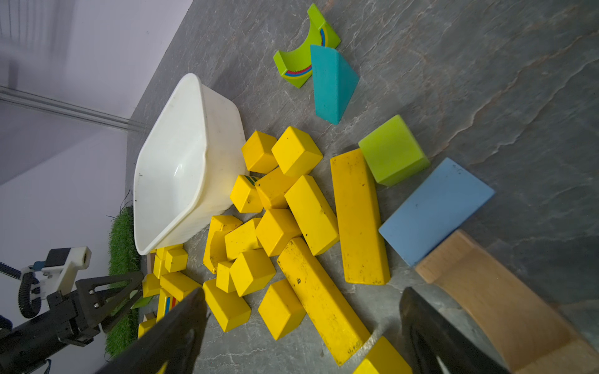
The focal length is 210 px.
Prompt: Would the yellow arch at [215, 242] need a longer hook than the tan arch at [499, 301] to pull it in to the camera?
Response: Yes.

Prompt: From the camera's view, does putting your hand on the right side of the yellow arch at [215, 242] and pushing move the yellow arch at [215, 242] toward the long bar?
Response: No.

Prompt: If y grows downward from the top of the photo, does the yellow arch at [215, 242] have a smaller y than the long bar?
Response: Yes.

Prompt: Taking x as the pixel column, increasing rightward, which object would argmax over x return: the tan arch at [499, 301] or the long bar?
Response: The tan arch.

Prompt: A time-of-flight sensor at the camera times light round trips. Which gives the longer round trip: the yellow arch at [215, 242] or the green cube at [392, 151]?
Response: The yellow arch.

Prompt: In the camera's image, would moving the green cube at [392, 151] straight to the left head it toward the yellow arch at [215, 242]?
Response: Yes.

